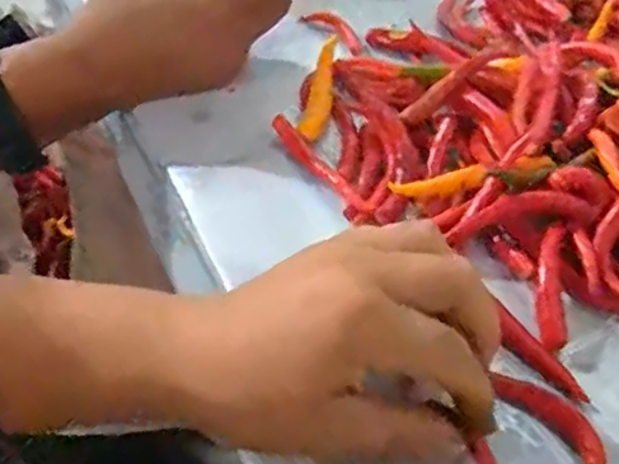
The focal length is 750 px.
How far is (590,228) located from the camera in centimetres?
33.6

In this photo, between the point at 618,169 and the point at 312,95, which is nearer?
the point at 618,169

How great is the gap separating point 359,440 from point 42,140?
0.801 ft

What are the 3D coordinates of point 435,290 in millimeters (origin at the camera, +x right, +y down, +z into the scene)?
(45, 21, 269)

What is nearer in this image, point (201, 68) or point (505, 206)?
point (505, 206)

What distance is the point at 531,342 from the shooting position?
301mm

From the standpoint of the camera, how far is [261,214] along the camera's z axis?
37.2 cm

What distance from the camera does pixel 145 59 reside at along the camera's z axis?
0.392 meters

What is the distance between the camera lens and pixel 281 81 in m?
0.426

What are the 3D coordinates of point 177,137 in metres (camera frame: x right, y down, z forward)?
(-0.071, -0.050, 0.403)

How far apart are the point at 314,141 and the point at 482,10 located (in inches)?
6.47

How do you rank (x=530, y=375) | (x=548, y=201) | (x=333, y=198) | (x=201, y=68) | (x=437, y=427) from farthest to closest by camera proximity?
(x=201, y=68) → (x=333, y=198) → (x=548, y=201) → (x=530, y=375) → (x=437, y=427)

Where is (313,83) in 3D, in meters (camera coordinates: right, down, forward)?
(0.002, -0.080, 0.408)

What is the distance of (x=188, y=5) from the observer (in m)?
0.381

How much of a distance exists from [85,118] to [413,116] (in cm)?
17.5

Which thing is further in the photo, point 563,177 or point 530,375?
point 563,177

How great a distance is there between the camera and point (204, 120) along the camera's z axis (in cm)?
41.2

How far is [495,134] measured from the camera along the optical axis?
1.267 feet

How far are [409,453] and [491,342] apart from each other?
50mm

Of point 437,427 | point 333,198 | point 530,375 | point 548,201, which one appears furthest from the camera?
point 333,198

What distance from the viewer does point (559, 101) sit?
0.380 metres

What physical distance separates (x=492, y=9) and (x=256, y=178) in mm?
204

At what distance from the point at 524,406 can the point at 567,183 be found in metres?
0.107
